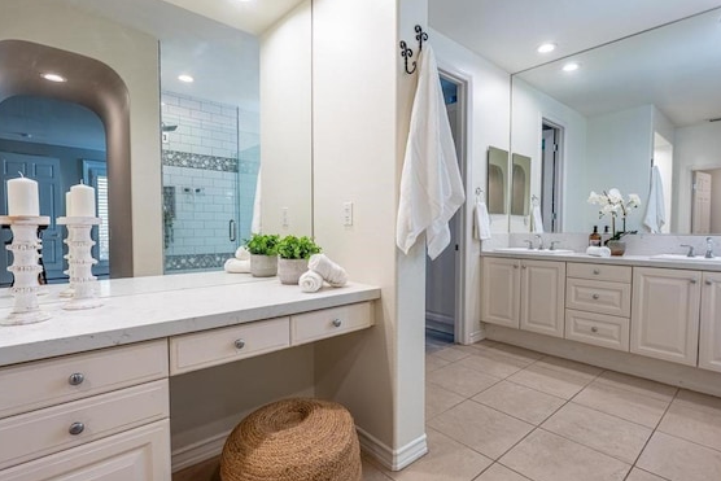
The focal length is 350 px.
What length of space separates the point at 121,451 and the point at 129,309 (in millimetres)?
439

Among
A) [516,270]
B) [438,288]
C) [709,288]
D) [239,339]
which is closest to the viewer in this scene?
[239,339]

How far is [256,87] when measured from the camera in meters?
2.09

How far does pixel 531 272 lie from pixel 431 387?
138 cm

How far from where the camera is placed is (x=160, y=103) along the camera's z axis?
1760mm

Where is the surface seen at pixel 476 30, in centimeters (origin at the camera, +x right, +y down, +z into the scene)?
(94, -169, 280)

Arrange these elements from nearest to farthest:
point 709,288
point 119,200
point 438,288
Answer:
point 119,200 < point 709,288 < point 438,288

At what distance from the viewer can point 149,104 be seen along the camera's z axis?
1.73 m

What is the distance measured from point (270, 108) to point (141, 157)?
747mm

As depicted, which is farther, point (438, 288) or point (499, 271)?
point (438, 288)

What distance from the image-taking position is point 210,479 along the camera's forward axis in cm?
161

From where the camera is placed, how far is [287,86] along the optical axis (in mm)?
2115

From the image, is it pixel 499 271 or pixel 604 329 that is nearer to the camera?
pixel 604 329

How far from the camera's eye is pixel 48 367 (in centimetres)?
94

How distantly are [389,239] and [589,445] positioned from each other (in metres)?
1.47

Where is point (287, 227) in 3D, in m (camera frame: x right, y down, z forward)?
(-0.43, -0.08, 2.16)

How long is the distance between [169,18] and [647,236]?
3623 mm

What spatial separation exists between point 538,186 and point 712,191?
1.33 metres

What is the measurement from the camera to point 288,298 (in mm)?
1437

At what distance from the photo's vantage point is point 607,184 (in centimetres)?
302

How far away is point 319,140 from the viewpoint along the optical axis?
201 centimetres

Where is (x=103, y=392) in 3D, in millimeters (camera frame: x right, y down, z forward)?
(-697, 414, 1005)

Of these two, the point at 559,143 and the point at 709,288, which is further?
the point at 559,143
